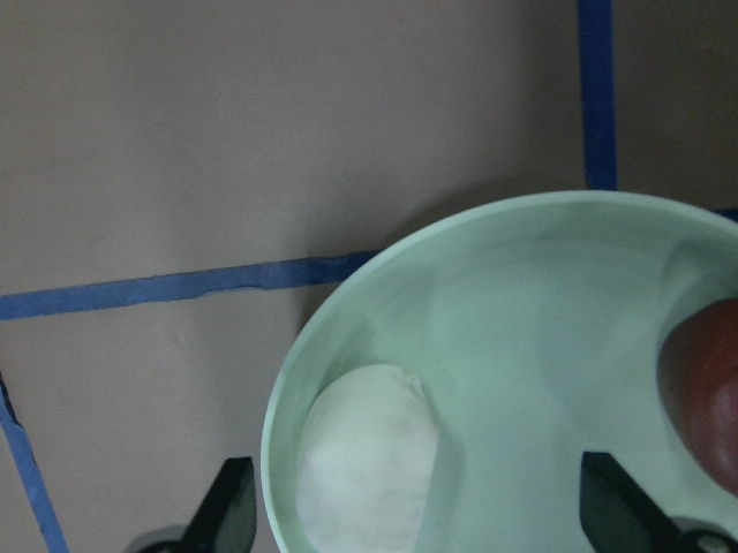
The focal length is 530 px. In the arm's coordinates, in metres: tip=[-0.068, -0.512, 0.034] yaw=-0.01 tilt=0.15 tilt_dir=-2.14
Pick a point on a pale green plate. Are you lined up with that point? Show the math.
Pale green plate: at (528, 308)
Spot straight below the gripper: (414, 428)
Error right in the picture ~ 0.040 m
Error up in the picture ~ 0.039 m
Picture right, in the arm's axes = (cos(yaw), sin(yaw)) = (cos(-0.01), sin(-0.01)) = (1.000, -0.010)
Picture up, in the arm's axes = (-sin(yaw), cos(yaw)) = (0.010, 1.000)
Move = error right * picture right + error up * picture up = 0.040 * (1.000, -0.010) + 0.039 * (0.010, 1.000) = (0.040, 0.039) m
Target = tip + move = (-0.068, -0.512) + (0.040, 0.039) = (-0.028, -0.473) m
Length of the move = sqrt(0.040**2 + 0.039**2) = 0.056 m
Lined up (within 0.02 m)? 0.056 >= 0.02, so no
